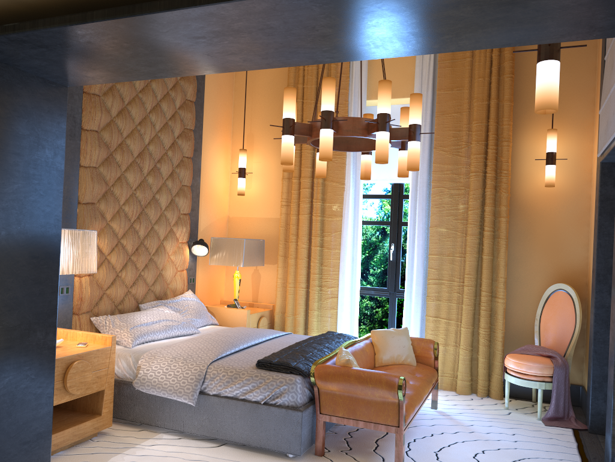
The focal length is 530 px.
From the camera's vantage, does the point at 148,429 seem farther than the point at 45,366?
Yes

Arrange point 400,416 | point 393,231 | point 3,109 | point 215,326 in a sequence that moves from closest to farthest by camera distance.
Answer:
point 3,109 → point 400,416 → point 215,326 → point 393,231

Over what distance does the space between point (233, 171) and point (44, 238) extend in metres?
4.05

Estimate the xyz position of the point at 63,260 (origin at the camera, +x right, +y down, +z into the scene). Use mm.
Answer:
(-1570, 119, 3433)

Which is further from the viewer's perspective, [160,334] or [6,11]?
[160,334]

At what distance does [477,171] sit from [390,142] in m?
1.74

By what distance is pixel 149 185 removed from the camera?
4.98 metres

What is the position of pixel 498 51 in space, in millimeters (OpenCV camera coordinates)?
(1849, -1841, 5146)

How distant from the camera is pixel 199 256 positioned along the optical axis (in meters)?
5.66

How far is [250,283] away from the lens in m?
6.32

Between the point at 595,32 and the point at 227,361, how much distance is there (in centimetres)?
300

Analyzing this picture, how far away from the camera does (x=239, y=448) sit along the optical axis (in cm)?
358

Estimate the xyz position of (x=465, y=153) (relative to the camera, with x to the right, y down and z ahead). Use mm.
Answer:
(1565, -877, 5286)

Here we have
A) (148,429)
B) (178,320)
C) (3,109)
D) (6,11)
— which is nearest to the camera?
(6,11)

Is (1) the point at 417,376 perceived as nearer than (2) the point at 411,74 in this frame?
Yes

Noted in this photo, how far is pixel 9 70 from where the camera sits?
229 centimetres

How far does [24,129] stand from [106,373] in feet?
6.31

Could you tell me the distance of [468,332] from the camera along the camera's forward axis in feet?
16.9

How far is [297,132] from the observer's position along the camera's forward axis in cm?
374

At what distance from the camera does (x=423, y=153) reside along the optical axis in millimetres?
5439

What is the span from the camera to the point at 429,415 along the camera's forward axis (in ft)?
14.7

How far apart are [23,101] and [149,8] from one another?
1020 millimetres

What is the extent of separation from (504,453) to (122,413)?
274cm
